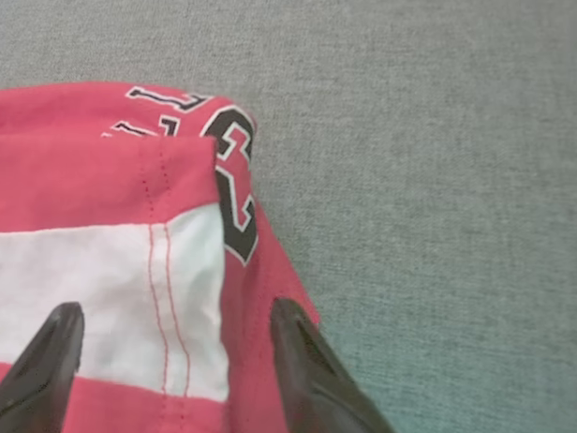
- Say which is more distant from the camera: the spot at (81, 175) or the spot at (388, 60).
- The spot at (388, 60)
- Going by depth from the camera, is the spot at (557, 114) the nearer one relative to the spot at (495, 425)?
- No
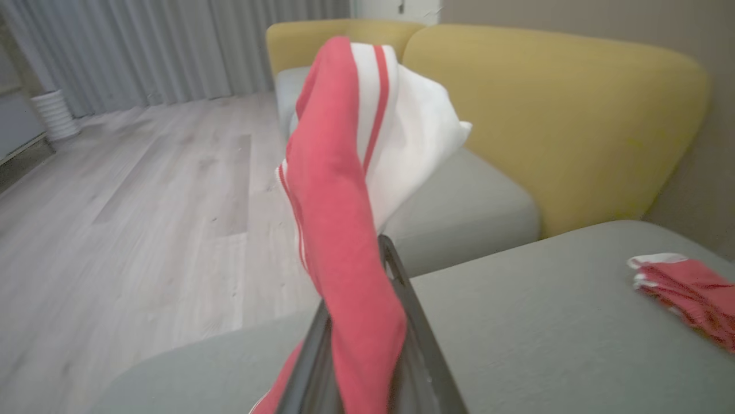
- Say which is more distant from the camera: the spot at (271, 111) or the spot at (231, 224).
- The spot at (271, 111)
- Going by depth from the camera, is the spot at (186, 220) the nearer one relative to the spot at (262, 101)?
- Yes
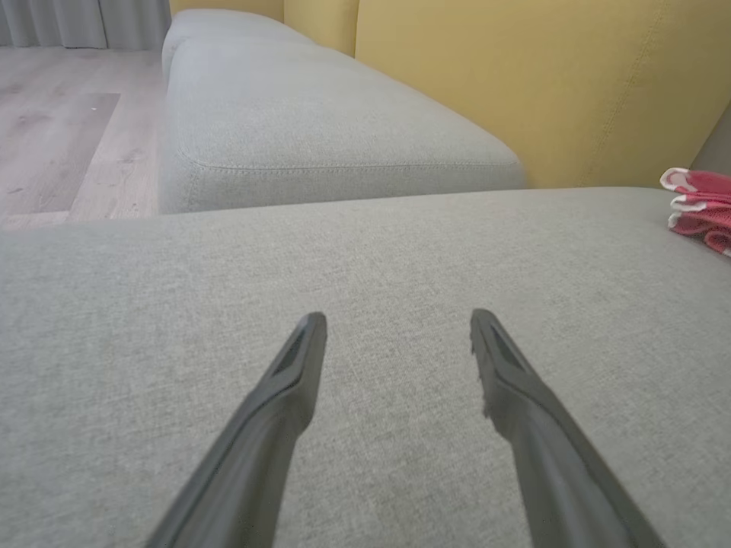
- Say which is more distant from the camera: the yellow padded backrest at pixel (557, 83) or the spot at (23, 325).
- The yellow padded backrest at pixel (557, 83)
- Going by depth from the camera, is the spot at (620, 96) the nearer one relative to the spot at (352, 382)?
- No
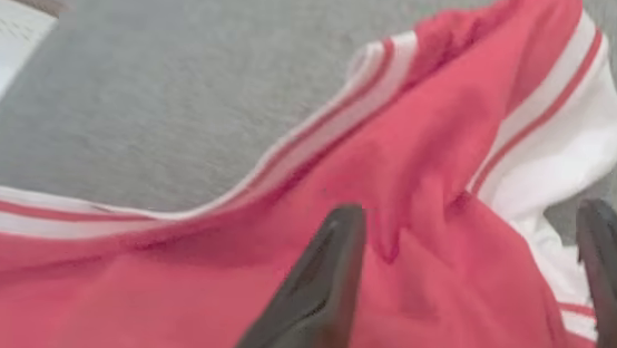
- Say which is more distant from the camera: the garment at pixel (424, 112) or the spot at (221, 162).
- The spot at (221, 162)
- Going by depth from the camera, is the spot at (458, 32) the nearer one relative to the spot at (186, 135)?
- Yes
